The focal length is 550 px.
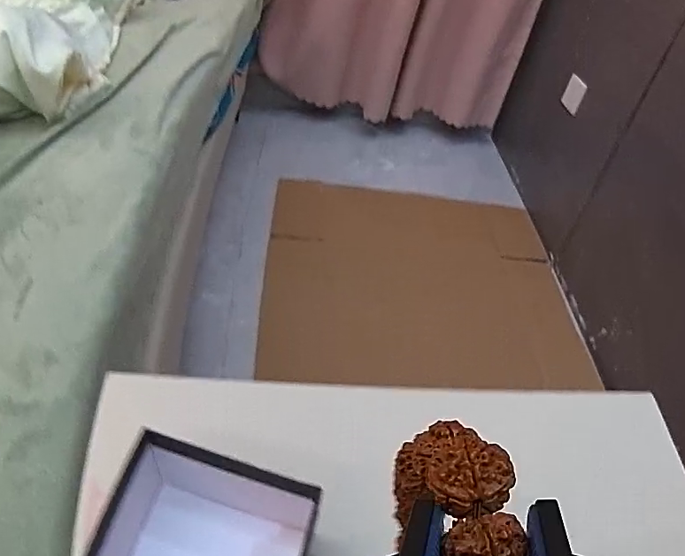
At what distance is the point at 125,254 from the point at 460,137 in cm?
143.4

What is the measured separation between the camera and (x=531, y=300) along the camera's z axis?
115.7 centimetres

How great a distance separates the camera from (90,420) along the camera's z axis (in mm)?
354

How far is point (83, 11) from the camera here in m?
0.833

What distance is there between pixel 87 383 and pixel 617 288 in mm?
961

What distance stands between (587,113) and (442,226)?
1.478 feet

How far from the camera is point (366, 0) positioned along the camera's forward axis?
1.402 meters

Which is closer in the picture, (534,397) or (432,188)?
(534,397)

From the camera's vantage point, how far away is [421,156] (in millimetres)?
1582

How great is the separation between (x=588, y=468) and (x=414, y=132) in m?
1.477

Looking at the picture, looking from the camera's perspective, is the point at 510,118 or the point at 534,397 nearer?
the point at 534,397

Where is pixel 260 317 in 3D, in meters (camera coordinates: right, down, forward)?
(-0.156, 0.071, 1.028)

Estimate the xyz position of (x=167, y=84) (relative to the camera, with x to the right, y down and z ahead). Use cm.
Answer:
(-26.5, -28.5, 73.5)

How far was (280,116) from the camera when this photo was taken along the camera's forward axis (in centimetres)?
165.2

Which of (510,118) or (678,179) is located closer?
(678,179)

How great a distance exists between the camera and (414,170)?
151.6 centimetres

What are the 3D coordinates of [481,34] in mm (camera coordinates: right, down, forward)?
(352, -715, 1429)

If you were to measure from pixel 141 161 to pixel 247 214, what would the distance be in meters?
0.681

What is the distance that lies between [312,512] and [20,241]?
0.394 meters

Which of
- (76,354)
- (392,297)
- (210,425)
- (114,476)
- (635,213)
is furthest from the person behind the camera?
(392,297)

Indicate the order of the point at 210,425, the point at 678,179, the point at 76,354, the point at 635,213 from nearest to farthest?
1. the point at 210,425
2. the point at 76,354
3. the point at 678,179
4. the point at 635,213

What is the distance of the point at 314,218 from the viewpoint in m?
1.282

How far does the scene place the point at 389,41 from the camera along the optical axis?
144.0 centimetres
